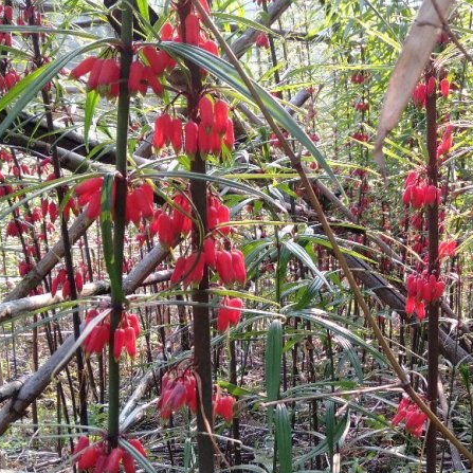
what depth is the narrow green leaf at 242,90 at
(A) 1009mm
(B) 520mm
(B)
